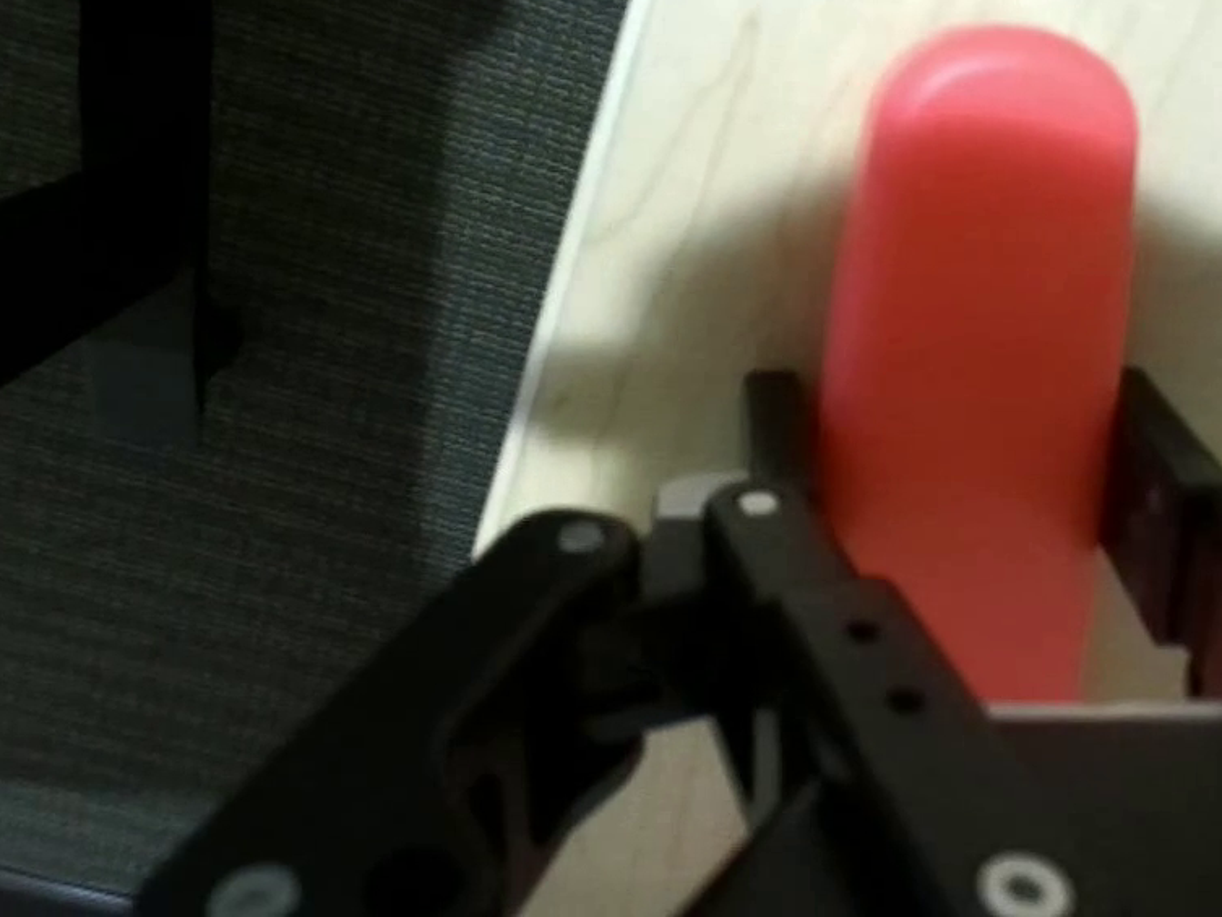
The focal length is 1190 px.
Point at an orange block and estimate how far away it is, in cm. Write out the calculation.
Pixel: (984, 351)
Opposite edges: (825, 341), (1119, 378)
Span in the image = √((1119 − 825)² + (378 − 341)²) = 296 px
Real span ≈ 3.9 cm
Depth = focal length × real span ÷ span in the image = 1190 × 3.9 ÷ 296 = 15.7 cm
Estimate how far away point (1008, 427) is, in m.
0.154
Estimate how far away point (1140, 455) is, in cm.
14.9
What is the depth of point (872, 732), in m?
0.085
